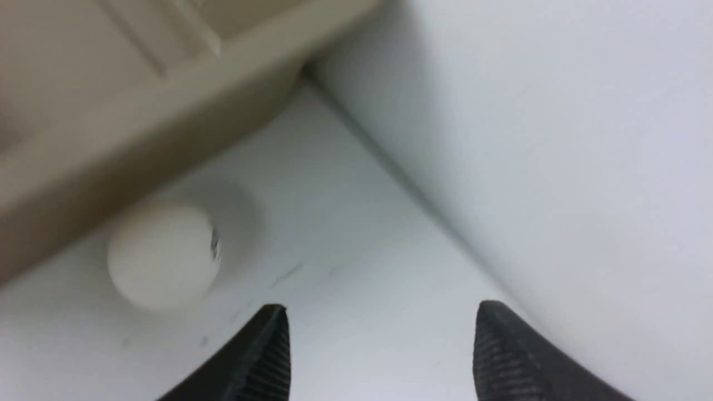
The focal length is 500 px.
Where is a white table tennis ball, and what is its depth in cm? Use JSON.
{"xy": [164, 245], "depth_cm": 19.6}
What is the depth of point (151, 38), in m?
0.279
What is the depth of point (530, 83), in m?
0.179
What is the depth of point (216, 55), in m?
0.168
